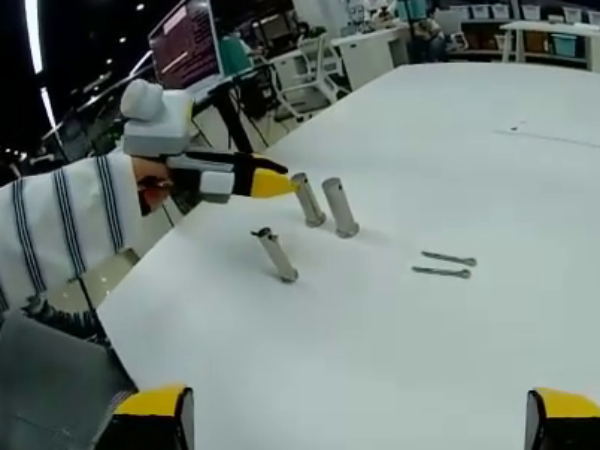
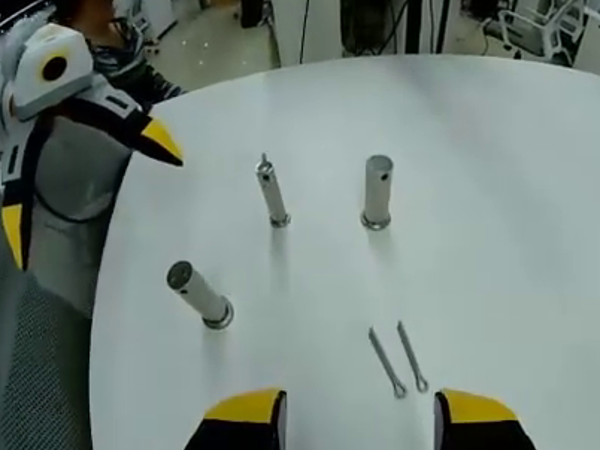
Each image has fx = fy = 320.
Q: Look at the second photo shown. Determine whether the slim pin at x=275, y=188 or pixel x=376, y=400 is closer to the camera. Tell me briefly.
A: Closer: pixel x=376, y=400
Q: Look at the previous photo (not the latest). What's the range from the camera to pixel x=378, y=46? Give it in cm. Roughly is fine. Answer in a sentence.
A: That's 306 centimetres.
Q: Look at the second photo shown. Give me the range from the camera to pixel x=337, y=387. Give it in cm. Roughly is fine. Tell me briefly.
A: Somewhere near 19 centimetres.
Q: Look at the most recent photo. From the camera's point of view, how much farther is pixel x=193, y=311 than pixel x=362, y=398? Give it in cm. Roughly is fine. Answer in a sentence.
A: Pixel x=193, y=311 is 6 centimetres farther back.
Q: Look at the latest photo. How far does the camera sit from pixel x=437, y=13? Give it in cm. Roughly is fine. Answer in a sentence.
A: I'd estimate 148 centimetres.
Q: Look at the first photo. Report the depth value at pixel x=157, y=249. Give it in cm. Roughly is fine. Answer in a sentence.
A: It's roughly 51 centimetres from the lens.
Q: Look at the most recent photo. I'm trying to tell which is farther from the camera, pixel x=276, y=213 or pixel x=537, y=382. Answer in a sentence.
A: The more distant is pixel x=276, y=213.
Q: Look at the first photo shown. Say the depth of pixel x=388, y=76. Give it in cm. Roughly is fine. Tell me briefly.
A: Roughly 93 centimetres.
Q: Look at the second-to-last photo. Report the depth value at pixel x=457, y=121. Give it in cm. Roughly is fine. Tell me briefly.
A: 49 centimetres from the camera.
